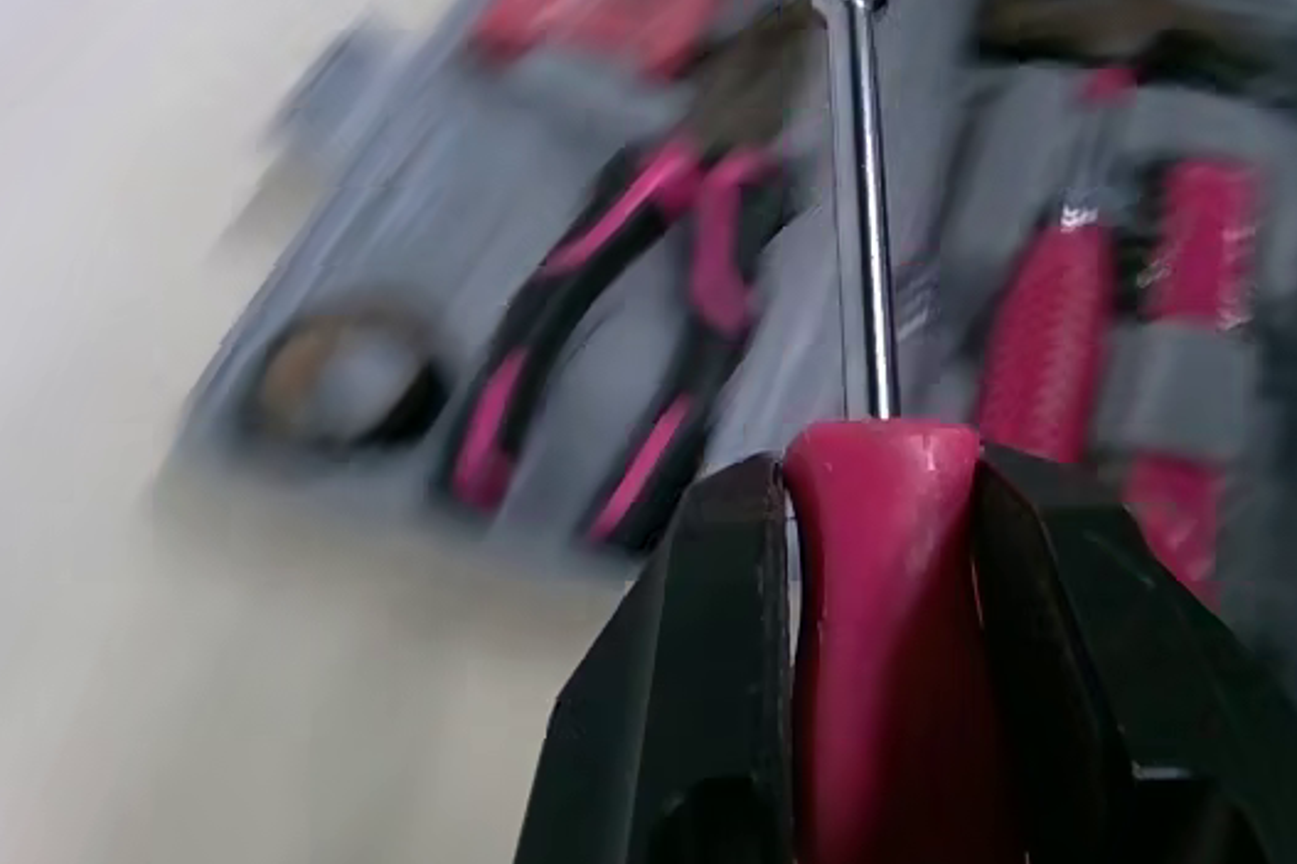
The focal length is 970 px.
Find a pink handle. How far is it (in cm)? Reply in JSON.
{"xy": [1054, 321], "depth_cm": 20.2}
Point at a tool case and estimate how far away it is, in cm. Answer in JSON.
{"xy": [451, 168], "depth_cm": 23.7}
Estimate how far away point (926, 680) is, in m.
0.08
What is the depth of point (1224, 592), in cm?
18.1
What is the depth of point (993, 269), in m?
0.22
